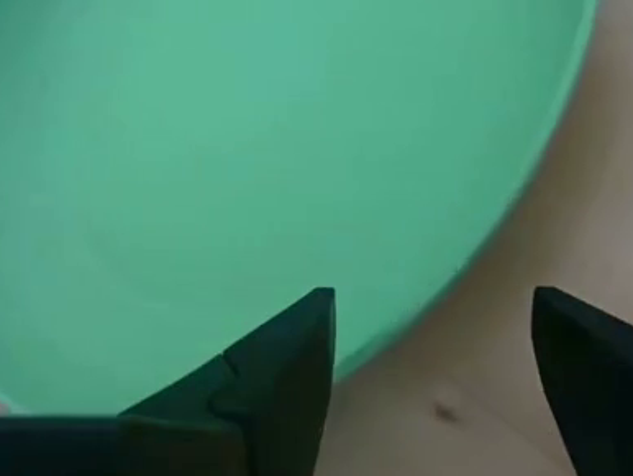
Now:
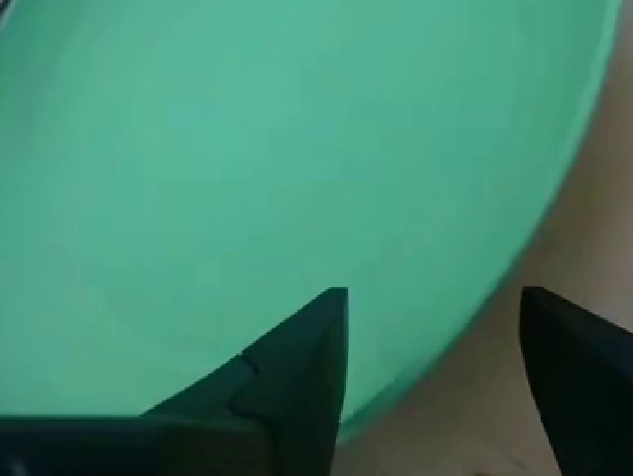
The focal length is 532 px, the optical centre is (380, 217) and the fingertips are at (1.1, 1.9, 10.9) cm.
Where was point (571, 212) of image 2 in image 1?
[541, 192]
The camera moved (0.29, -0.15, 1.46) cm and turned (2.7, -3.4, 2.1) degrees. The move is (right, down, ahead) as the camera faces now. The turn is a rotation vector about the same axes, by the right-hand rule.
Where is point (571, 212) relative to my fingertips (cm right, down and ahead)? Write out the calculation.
In image 1: (541, 192)
Lens distortion: small
Without the rotation = (541, 192) rotated by (-2.7, 3.4, -2.1) degrees = (575, 210)
Parallax in x = 575 - 571 = 4 px, too small to triangulate
Estimated depth: about 10.7 cm
Right of the camera = (x - centre x) * depth / focal length = (571 - 380) * 10.7 / 532 = 3.8 cm
Down from the camera = (y - centre y) * depth / focal length = (212 - 217) * 10.7 / 532 = -0.1 cm
Offset = (right, down, depth) - fingertips = (3.8, -0.1, 10.7) - (1.1, 1.9, 10.9) = (2.7, -2.0, -0.2) cm
Between the fingers? no
